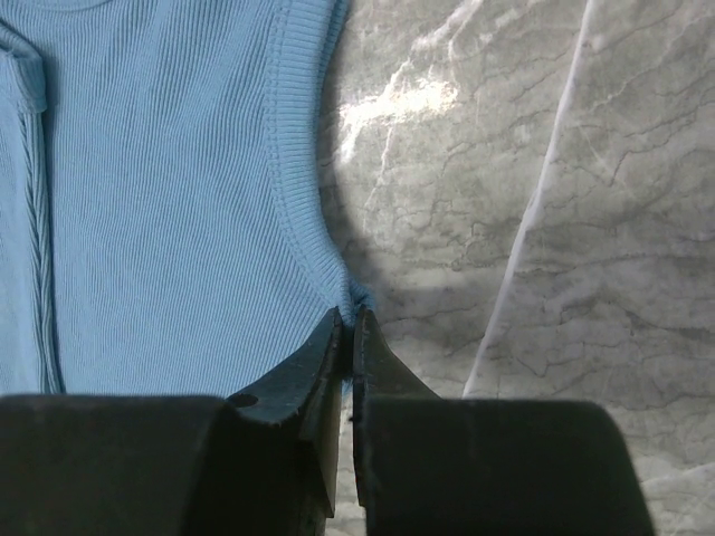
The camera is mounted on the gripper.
Q: What depth would a depth sensor at the camera report for the spot at 673,69 in m? Format: JSON
A: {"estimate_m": 0.102}
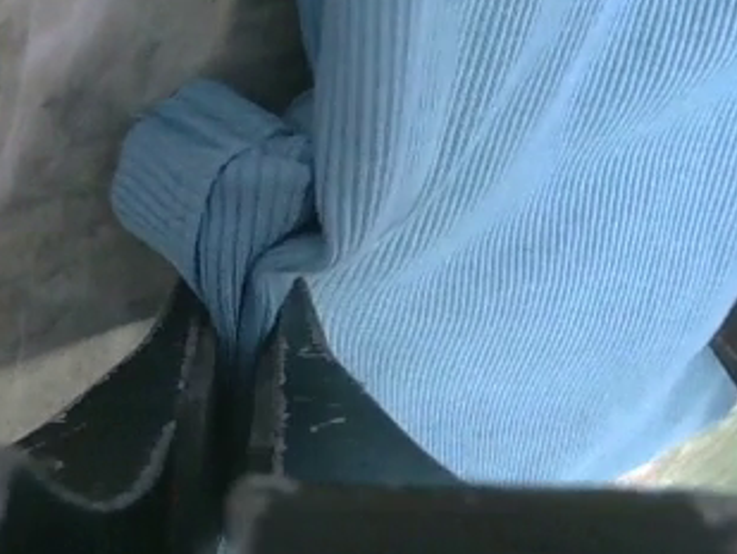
Q: What depth would a depth sensor at the camera report for the spot at 268,204 in m? Format: JSON
A: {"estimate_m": 0.122}
